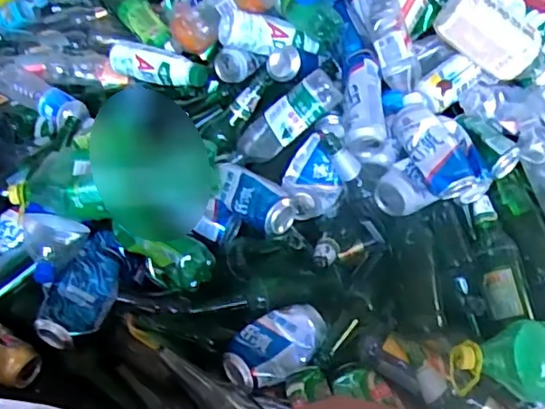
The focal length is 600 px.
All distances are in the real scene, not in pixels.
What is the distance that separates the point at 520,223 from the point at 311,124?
1.266 ft

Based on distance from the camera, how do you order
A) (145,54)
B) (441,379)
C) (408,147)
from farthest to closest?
(145,54)
(408,147)
(441,379)

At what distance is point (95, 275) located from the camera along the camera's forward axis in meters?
0.905

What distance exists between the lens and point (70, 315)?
2.792 feet

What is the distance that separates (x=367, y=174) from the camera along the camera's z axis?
96.0 cm

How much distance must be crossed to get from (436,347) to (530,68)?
494 millimetres

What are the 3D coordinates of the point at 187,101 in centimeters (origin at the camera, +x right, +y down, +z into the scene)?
(-15.6, -18.8, 109.2)

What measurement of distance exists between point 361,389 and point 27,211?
0.573 m

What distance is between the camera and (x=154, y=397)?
0.866 m

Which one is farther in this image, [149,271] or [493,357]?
[149,271]

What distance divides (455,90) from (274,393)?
56.2 cm

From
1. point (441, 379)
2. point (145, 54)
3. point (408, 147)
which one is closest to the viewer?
point (441, 379)

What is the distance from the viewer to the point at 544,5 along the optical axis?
1.058 metres

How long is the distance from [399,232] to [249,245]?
24.4 cm

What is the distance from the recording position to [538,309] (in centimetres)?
95.3

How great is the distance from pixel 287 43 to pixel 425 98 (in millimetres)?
251

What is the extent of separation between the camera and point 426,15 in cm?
109.8

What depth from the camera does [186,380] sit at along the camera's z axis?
2.769 ft

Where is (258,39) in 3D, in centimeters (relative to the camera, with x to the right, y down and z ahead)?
(-2.3, -28.1, 102.0)

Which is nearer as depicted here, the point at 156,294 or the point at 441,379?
the point at 441,379

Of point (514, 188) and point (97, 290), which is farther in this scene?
point (514, 188)

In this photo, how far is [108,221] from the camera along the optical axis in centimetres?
96.6

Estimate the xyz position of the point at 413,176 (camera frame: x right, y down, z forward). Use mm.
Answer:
(214, -42, 922)
